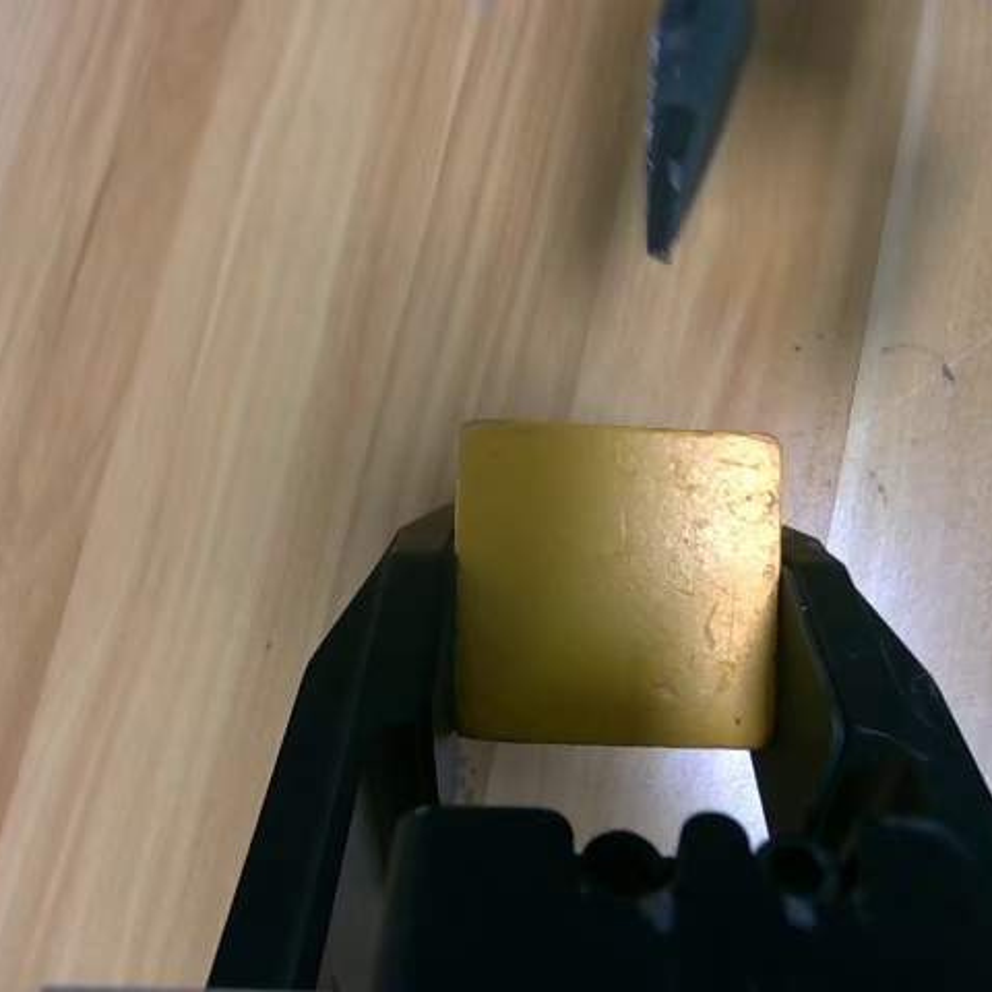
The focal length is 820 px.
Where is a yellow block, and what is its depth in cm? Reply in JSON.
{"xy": [614, 585], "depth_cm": 9.9}
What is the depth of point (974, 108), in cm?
24.3
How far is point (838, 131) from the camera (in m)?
0.246
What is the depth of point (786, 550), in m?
0.106
